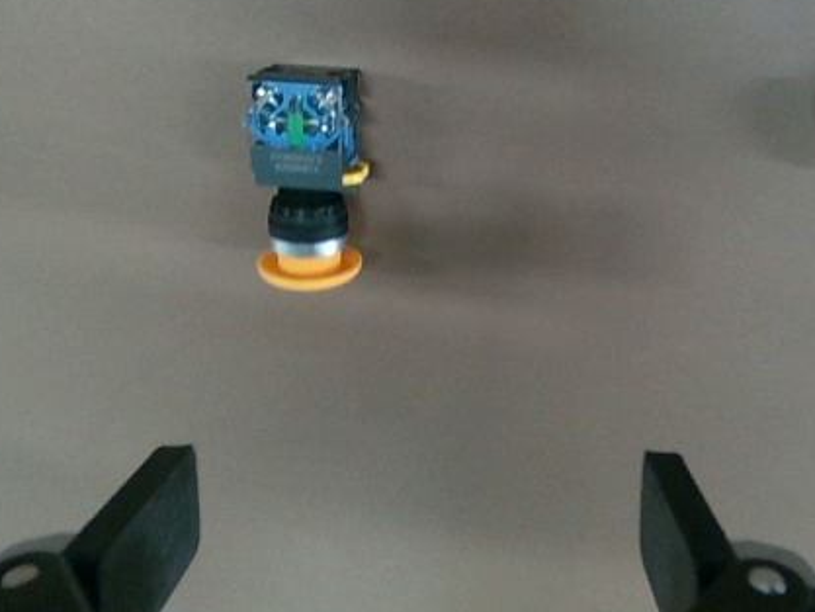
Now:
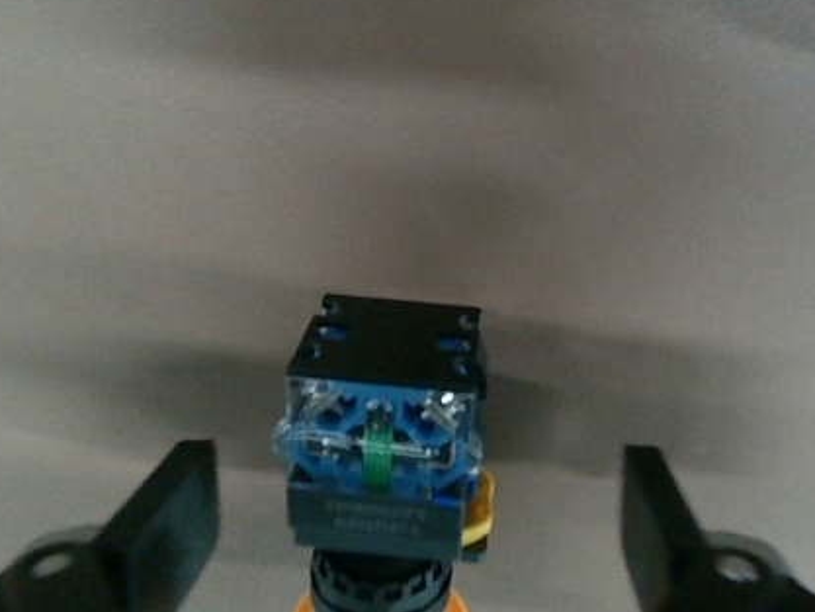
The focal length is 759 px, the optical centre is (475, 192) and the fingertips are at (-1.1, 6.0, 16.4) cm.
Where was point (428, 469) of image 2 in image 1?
[321, 133]
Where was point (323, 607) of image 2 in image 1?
[274, 228]
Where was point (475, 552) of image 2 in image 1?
[352, 190]
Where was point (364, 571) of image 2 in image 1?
[293, 201]
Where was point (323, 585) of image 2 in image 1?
[273, 216]
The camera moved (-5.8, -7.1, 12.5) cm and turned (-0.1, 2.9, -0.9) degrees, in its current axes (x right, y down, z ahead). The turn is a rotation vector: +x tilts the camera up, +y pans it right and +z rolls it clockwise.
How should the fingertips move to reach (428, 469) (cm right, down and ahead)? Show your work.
In image 1: (321, 133)
Lens distortion: small
Corrected for the turn = (321, 133) rotated by (0.1, -2.9, 0.9) degrees = (282, 128)
Shift in y = 128 - 469 = -341 px
Pixels from centre = 128 - 192 = -64 px
Depth = (focal length * move down - pixels from centre * move ahead) / shift = (759 * (-7.1) - (-64) * 12.5) / (-341) = (-5388.9 - (-800)) / (-341) = -4588.9 / (-341) = 13.5 cm
Right of the camera = (x - centre x) * depth / focal length = (428 - 475) * 13.5 / 759 = -0.8 cm
Down from the camera = (y - centre y) * depth / focal length = (469 - 192) * 13.5 / 759 = 4.9 cm
Offset = (right, down, depth) - fingertips = (-0.8, 4.9, 13.5) - (-1.1, 6.0, 16.4) = (0.3, -1.1, -2.9) cm
Is that point where the fingertips would close? maybe
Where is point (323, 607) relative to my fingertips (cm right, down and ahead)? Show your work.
In image 1: (274, 228)
Lens distortion: small
Corrected for the turn = (274, 228) rotated by (0.1, -2.9, 0.9) degrees = (232, 224)
Shift in y = 224 - 607 = -383 px
Pixels from centre = 224 - 192 = 32 px
Depth = (focal length * move down - pixels from centre * move ahead) / shift = (759 * (-7.1) - 32 * 12.5) / (-383) = (-5388.9 - 400) / (-383) = -5788.9 / (-383) = 15.1 cm
Right of the camera = (x - centre x) * depth / focal length = (323 - 475) * 15.1 / 759 = -3.0 cm
Down from the camera = (y - centre y) * depth / focal length = (607 - 192) * 15.1 / 759 = 8.3 cm
Offset = (right, down, depth) - fingertips = (-3.0, 8.3, 15.1) - (-1.1, 6.0, 16.4) = (-1.9, 2.3, -1.3) cm
Is that point where the fingertips would close? no
